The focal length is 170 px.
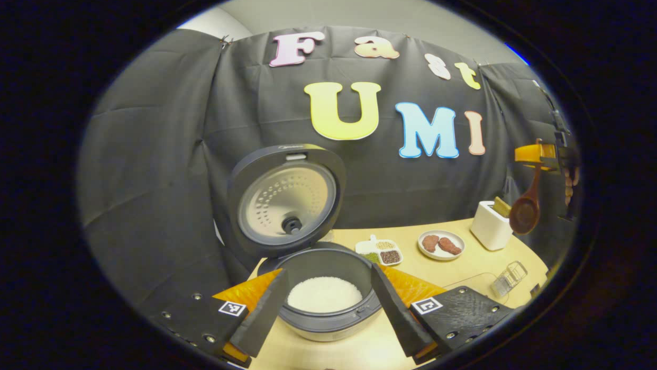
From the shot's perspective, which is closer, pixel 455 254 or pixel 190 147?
pixel 455 254

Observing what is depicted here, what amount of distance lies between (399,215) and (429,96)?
717 mm

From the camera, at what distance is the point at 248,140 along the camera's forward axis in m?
0.69

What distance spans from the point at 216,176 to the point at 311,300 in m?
0.73

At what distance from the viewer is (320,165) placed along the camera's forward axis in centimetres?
29.8

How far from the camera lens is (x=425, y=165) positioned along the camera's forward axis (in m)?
0.72

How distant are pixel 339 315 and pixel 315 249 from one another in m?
0.20

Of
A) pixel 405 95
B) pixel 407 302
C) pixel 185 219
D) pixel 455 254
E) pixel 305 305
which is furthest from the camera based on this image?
pixel 405 95

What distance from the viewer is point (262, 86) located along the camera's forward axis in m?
0.64

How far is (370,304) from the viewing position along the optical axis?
0.22 m

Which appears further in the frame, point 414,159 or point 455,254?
point 414,159

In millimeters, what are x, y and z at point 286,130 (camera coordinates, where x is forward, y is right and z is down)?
(687, -180, -270)

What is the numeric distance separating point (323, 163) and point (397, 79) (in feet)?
2.37

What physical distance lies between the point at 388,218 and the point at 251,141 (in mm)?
765

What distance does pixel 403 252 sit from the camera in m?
0.55

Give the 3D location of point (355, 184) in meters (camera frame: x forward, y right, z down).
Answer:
(0.737, 0.117, -0.003)

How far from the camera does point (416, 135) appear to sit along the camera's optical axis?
2.251 ft

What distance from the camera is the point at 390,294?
0.271 ft

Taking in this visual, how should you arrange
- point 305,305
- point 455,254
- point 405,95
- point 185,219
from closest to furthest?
point 305,305 → point 455,254 → point 185,219 → point 405,95

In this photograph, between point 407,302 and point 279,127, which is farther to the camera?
point 279,127

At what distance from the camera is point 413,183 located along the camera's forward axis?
73.6 centimetres

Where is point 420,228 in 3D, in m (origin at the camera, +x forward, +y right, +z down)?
(0.702, 0.444, 0.237)

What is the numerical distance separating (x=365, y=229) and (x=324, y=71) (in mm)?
866
